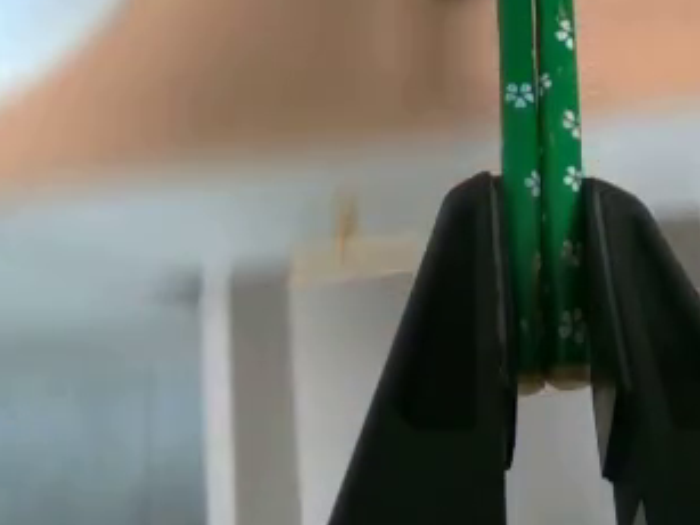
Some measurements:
Is the camera closer to the point at (x=288, y=78) than to the point at (x=21, y=459)? yes
What's the depth of the point at (x=42, y=416) in this frame, in cm? approx. 111 centimeters
Estimate how far the point at (x=206, y=92) lies from the point at (x=42, y=416) in the physical scene. I need it in cm. approx. 96 centimeters
